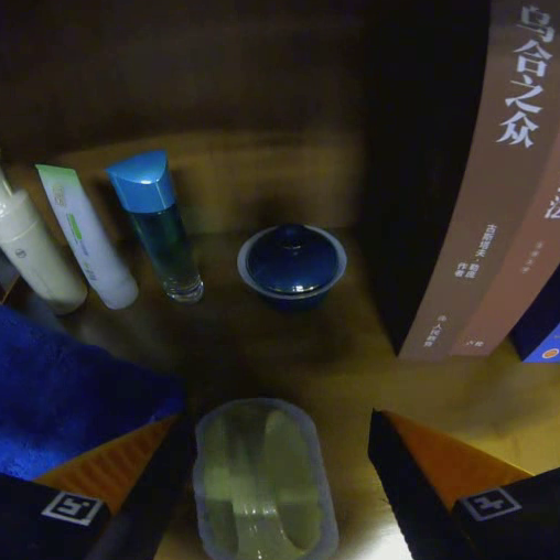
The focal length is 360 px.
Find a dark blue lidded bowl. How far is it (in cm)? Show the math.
Pixel: (291, 262)
Edges: (241, 246), (340, 279)
Span in the image = sqrt((340 - 241)^2 + (279 - 246)^2) = 104 px
Real span ≈ 7.5 cm
Distance = focal length * real span / span in the image = 360 * 7.5 / 104 = 26.0 cm
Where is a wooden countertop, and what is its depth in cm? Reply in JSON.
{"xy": [507, 409], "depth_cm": 19.8}
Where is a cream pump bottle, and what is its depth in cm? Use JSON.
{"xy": [24, 238], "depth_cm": 21.7}
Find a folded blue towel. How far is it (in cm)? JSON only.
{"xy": [28, 396], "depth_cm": 15.8}
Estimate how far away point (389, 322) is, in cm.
26.0
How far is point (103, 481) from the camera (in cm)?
8.3
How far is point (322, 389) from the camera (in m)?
0.225
